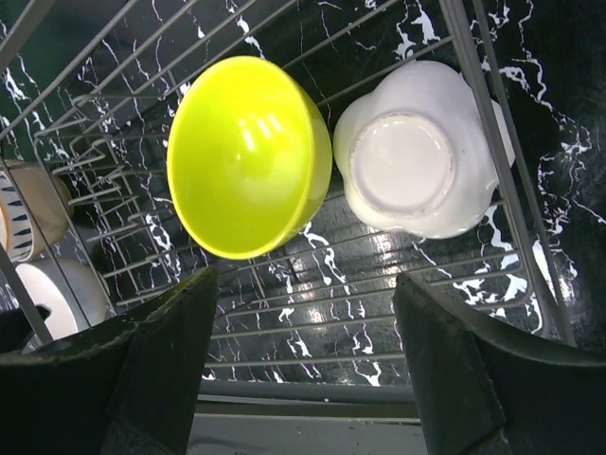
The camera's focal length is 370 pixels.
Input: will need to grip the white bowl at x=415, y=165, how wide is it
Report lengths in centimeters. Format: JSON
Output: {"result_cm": 7.2}
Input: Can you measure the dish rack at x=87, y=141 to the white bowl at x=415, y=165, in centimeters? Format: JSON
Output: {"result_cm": 36.0}
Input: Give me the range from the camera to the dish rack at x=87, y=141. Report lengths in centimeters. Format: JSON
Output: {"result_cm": 39.0}
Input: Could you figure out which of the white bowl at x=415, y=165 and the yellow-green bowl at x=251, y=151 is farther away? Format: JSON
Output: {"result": "yellow-green bowl"}
